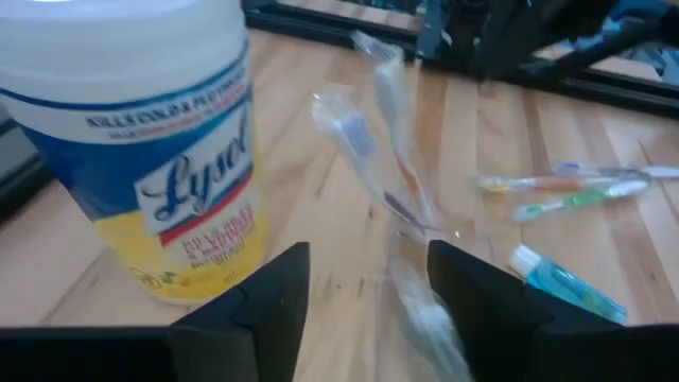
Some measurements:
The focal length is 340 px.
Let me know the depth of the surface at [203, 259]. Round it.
~9 inches
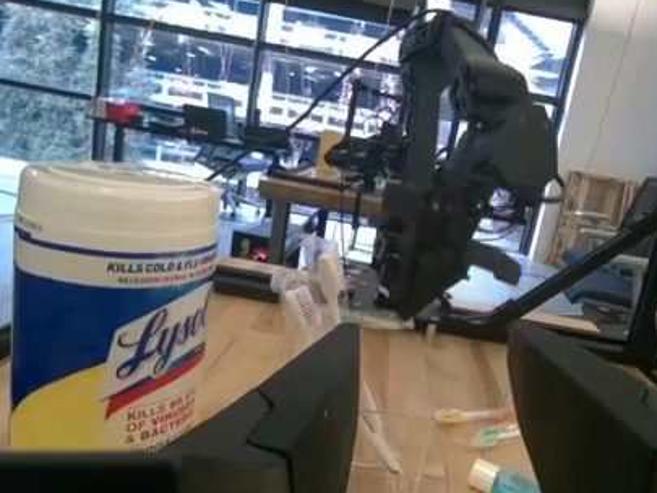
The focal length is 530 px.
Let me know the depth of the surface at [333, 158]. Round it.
~85 inches
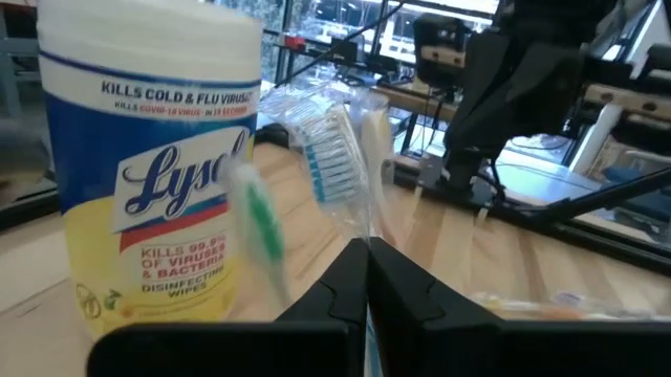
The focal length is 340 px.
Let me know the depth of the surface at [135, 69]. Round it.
~6 inches
